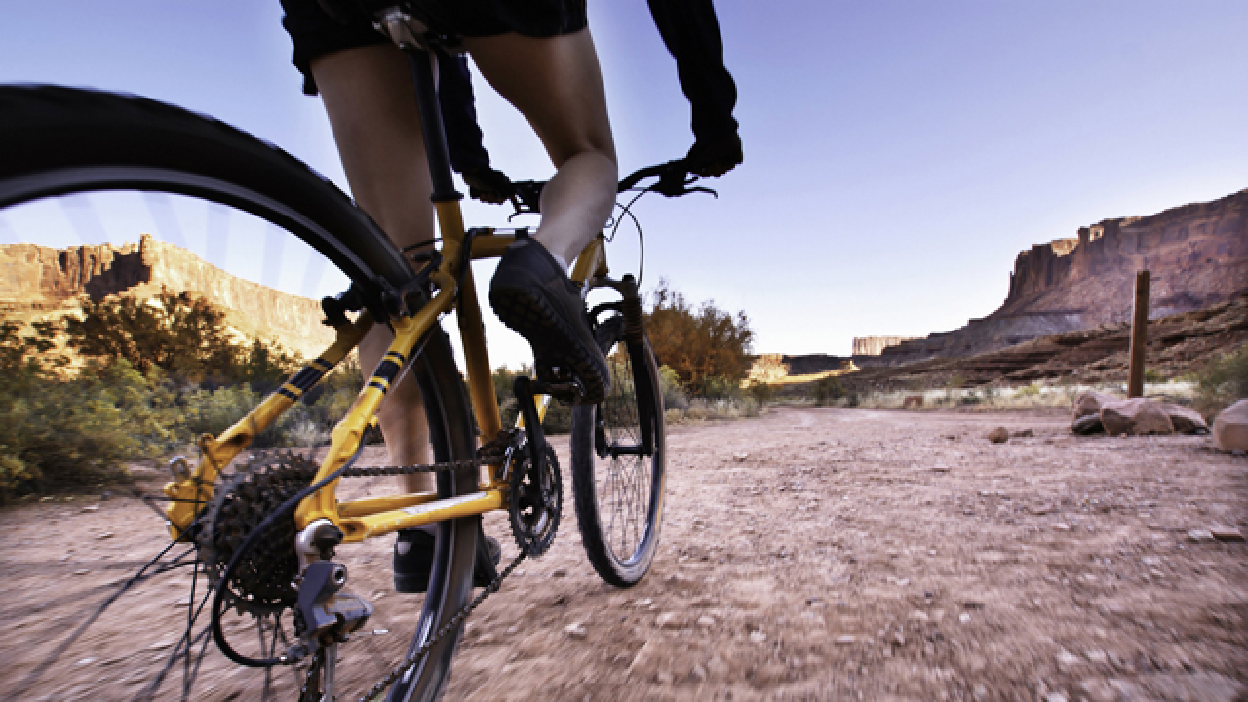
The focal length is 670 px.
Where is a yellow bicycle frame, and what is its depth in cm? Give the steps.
Position in the image: (375, 392)
Opposite edges: (176, 537), (601, 236)
Span in the image = sqrt((601 - 176)^2 + (537 - 236)^2) = 521 px
Physical span ≈ 53.8 cm
Distance = focal length * physical span / span in the image = 670 * 53.8 / 521 = 69.2 cm
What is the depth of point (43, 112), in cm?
46.3
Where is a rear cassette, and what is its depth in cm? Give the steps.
Position in the image: (238, 525)
Opposite edges: (244, 611), (266, 457)
Span in the image = sqrt((266 - 244)^2 + (611 - 457)^2) = 156 px
Physical span ≈ 13.2 cm
Distance = focal length * physical span / span in the image = 670 * 13.2 / 156 = 56.7 cm
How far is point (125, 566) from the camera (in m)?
0.558
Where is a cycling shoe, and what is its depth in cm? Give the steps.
Position in the image: (548, 316)
Opposite edges: (507, 246), (601, 400)
Span in the image = sqrt((601 - 507)^2 + (400 - 246)^2) = 180 px
Physical span ≈ 20.2 cm
Distance = focal length * physical span / span in the image = 670 * 20.2 / 180 = 75.2 cm
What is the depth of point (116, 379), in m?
0.596
